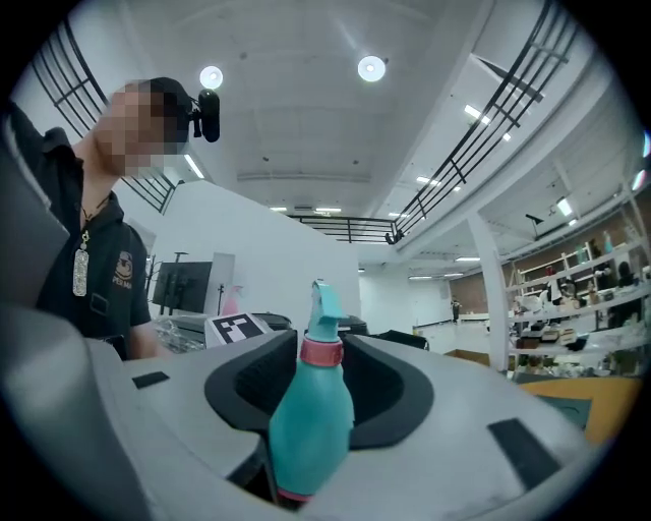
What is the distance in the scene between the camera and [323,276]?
2.236m
